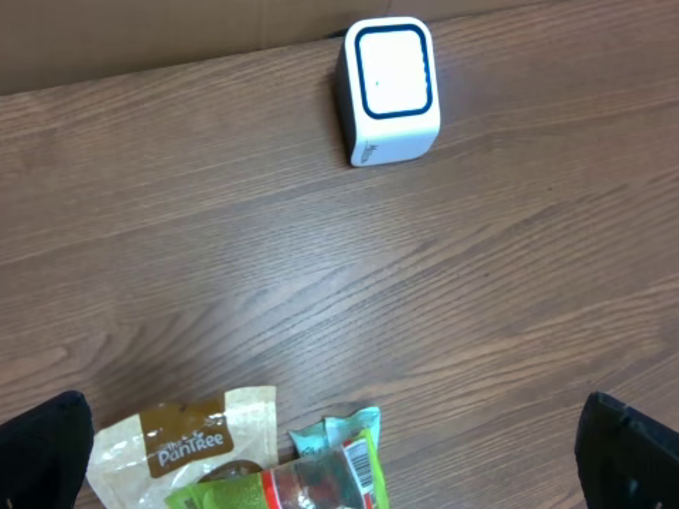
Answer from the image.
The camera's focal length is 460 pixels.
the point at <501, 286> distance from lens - 20 inches
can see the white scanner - true
